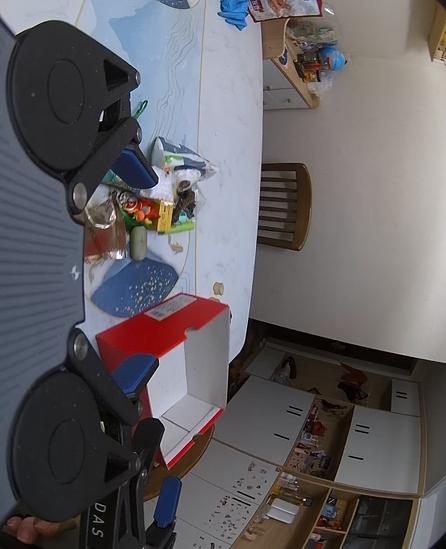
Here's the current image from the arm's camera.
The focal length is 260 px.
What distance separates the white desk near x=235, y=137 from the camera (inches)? about 22.4 inches
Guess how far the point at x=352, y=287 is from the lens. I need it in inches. about 49.3 inches
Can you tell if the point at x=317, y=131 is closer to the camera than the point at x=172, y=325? nope
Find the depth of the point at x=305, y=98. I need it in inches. about 37.6 inches
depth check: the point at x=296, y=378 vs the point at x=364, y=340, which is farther the point at x=296, y=378
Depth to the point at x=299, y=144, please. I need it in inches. about 47.0 inches
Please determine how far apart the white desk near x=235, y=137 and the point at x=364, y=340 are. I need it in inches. about 51.2 inches
